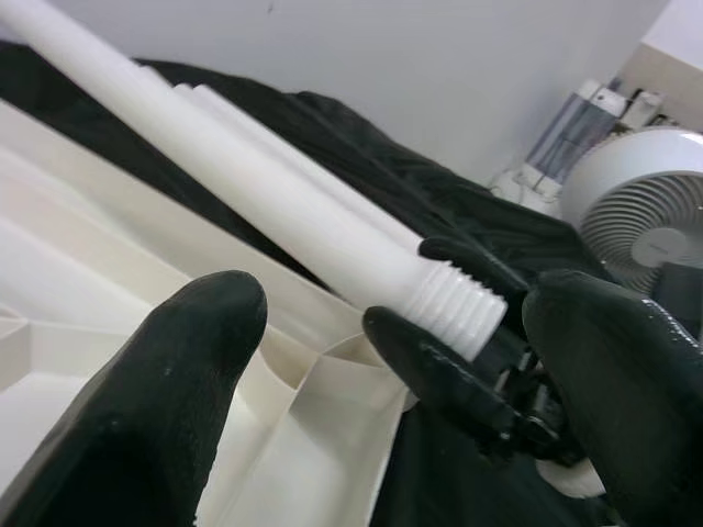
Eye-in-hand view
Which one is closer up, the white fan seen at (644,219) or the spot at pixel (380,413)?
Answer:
The spot at pixel (380,413)
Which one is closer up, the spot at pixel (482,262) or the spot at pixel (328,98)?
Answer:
The spot at pixel (482,262)
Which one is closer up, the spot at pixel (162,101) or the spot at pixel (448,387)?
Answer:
The spot at pixel (448,387)
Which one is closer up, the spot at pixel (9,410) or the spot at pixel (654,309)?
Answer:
The spot at pixel (654,309)
